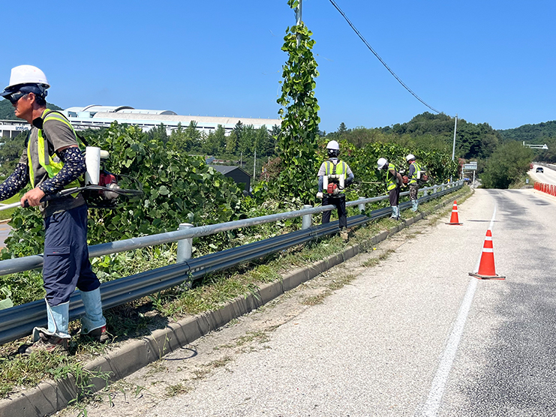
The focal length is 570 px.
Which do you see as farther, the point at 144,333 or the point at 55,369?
the point at 144,333

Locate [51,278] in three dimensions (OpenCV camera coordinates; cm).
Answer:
(-166, 51, 412)

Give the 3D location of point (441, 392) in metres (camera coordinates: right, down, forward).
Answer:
(1.29, 1.46, 4.58)

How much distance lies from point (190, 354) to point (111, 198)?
5.94ft

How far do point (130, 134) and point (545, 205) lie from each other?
99.1 ft

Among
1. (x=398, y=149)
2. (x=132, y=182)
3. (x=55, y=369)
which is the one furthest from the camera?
(x=398, y=149)

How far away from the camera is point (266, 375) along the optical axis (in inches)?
190

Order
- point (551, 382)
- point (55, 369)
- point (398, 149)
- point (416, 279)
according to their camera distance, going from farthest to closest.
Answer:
point (398, 149), point (416, 279), point (551, 382), point (55, 369)

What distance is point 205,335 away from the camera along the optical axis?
5872 millimetres

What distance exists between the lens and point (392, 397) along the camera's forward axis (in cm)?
443

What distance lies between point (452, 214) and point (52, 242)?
16962mm

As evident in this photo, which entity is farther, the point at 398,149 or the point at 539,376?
the point at 398,149

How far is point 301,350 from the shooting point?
18.1ft

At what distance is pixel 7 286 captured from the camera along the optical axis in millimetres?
5409

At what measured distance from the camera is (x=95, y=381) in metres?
4.25

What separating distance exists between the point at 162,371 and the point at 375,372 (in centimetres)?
183

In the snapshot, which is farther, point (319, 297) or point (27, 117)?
point (319, 297)

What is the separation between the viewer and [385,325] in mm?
6586

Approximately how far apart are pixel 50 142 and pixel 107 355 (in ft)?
5.60

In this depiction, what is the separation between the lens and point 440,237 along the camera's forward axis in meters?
15.6

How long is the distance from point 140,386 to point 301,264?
16.1ft

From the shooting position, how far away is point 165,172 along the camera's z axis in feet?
26.0

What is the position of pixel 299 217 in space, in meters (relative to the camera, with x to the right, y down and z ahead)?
(0.43, 0.19, 11.88)
